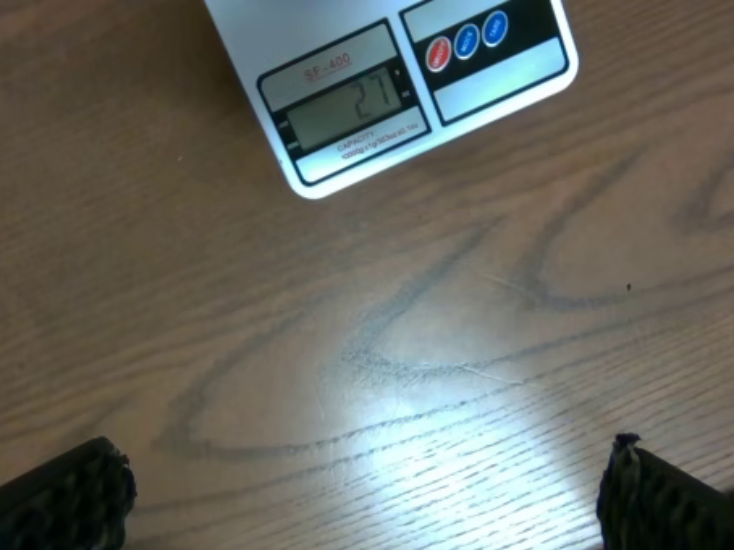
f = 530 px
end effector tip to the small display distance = 19.6 cm
